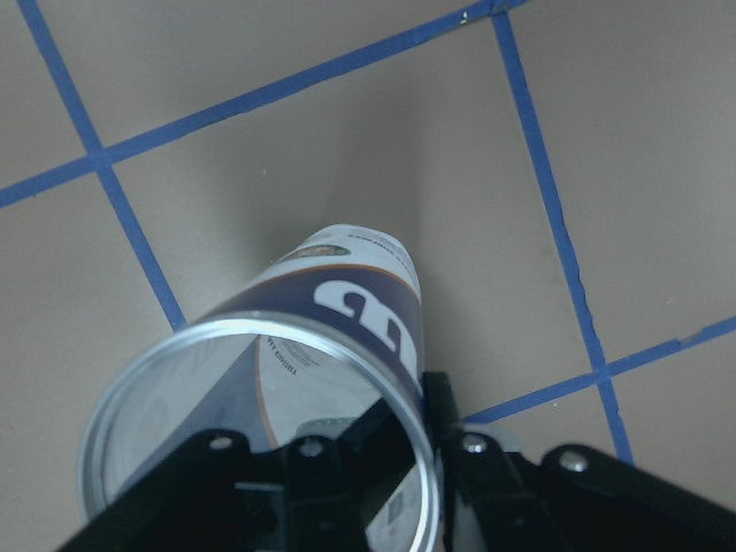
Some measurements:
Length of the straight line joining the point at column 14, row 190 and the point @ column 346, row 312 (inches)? 10.3 inches
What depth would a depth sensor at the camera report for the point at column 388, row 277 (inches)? 7.9 inches
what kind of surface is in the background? Flat grey-beige surface with blue grid lines
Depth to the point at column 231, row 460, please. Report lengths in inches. 4.3 inches
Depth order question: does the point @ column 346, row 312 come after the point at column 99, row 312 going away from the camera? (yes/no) No
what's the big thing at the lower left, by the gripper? It's an open cup-like container with a pale rim and dark blue and white printing.
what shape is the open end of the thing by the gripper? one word Round
